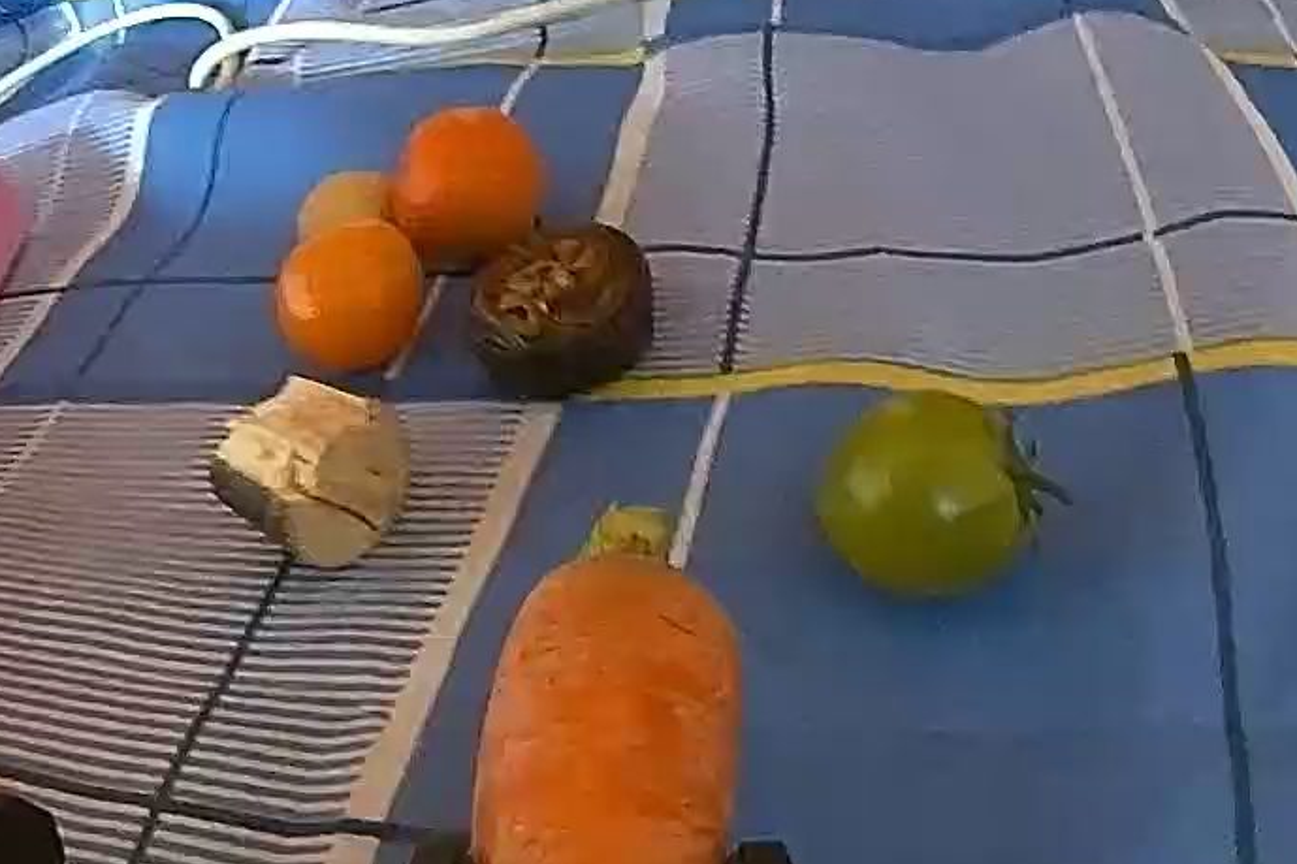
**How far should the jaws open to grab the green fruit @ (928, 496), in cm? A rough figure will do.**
3 centimeters.

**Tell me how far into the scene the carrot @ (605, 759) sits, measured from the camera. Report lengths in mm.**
115 millimeters.

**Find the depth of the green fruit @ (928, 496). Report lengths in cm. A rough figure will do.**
17 centimeters.

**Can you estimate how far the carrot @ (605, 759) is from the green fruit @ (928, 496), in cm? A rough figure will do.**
8 centimeters.

